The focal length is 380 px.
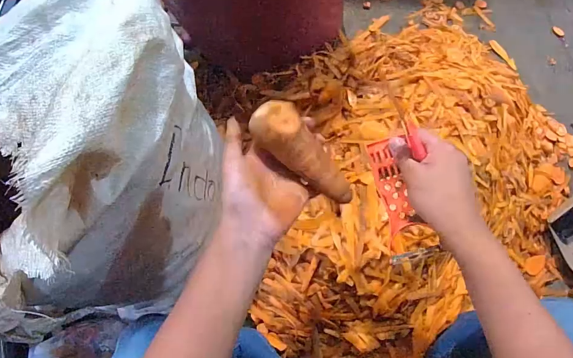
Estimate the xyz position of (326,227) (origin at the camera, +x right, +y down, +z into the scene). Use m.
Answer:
(0.064, 0.077, 0.596)

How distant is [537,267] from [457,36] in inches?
23.76

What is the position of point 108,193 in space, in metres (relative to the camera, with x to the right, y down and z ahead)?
(-0.183, 0.008, 0.352)

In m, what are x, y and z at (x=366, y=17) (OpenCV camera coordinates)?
(0.191, -0.440, 0.935)

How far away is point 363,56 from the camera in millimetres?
830

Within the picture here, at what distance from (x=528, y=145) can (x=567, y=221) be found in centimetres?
20.3

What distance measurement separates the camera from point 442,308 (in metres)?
0.603

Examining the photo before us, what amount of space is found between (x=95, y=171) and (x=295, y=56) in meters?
0.589

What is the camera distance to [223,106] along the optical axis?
0.902 metres

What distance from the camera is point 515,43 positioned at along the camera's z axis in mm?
885

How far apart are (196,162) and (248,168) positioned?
24.1 cm

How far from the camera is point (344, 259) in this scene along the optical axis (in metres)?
0.561

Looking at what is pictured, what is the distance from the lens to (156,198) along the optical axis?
46.4 centimetres

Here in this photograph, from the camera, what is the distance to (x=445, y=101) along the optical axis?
0.642 metres

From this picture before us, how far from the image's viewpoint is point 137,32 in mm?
336

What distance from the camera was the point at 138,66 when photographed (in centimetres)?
34.3
